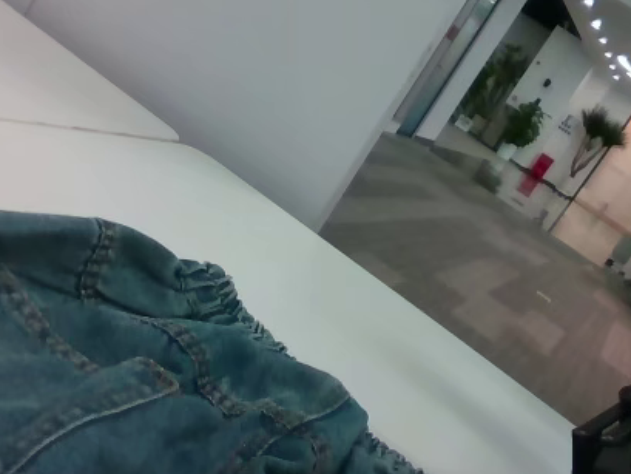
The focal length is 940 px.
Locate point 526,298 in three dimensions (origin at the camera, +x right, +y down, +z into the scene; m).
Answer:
(0.911, 0.267, 4.012)

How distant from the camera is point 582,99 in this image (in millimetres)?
5312

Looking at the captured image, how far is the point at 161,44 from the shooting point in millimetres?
946

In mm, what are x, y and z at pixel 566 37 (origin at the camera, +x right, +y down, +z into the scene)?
(1428, -1133, 5302)

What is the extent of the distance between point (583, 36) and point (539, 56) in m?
0.266

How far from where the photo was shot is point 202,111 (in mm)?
937

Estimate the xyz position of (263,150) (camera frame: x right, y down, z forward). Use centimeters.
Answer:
(-5.1, -8.5, 92.0)

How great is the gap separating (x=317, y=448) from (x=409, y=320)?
1.209ft

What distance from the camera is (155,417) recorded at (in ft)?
1.214

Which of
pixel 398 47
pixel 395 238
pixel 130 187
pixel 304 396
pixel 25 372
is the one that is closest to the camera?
pixel 25 372

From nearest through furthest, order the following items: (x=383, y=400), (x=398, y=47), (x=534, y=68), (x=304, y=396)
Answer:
(x=304, y=396), (x=383, y=400), (x=398, y=47), (x=534, y=68)

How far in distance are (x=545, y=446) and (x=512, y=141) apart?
16.245 ft

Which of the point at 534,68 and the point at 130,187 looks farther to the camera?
the point at 534,68

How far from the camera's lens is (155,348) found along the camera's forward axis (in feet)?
1.391

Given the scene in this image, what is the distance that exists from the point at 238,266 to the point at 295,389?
22.2cm

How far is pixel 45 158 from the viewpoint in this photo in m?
0.634

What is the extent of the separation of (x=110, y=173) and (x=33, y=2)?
395mm

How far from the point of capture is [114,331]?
43.3 cm

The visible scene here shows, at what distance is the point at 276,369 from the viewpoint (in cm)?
45.0

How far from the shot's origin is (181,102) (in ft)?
3.094

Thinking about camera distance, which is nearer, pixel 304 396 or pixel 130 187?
pixel 304 396

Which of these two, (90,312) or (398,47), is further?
(398,47)

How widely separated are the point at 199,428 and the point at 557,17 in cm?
528.6
